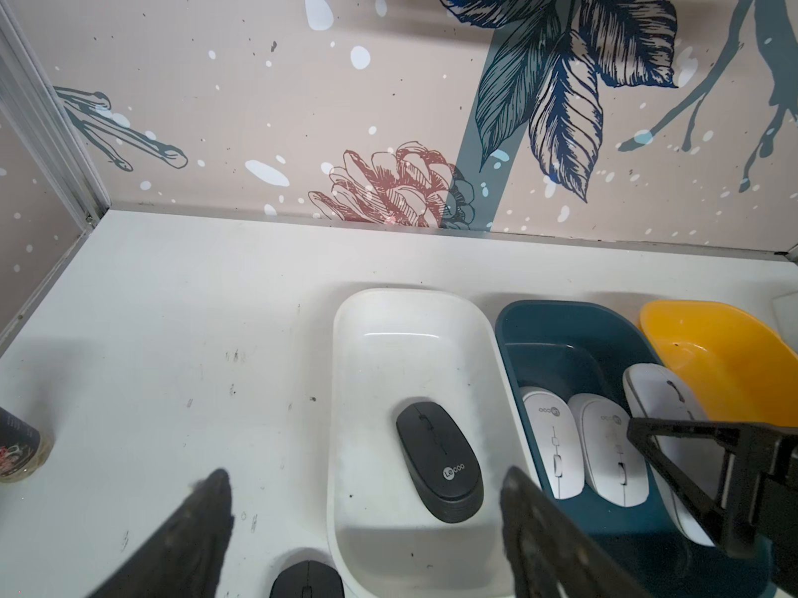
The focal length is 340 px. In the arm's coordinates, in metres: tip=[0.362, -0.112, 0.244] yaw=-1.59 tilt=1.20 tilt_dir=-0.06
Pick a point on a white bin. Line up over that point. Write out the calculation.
White bin: pixel (405, 300)
Going straight down, the gripper lands at: (335, 555)
Gap right in the image: about 0.065 m
Gap up in the image: about 0.215 m
Image right, in the arm's axes = (cos(yaw), sin(yaw)) = (cos(-1.59), sin(-1.59)) = (-0.019, -1.000)
Image up, in the arm's axes = (-sin(yaw), cos(yaw)) = (1.000, -0.019)
Move = gap right * image right + gap up * image up = 0.065 * (-0.019, -1.000) + 0.215 * (1.000, -0.019) = (0.214, -0.069) m
Target = tip + move = (0.362, -0.112) + (0.214, -0.069) = (0.576, -0.181) m
Length of the move = sqrt(0.214^2 + (-0.069)^2) = 0.225 m
Lined up already (within 0.02 m)? 0.225 >= 0.02, so no
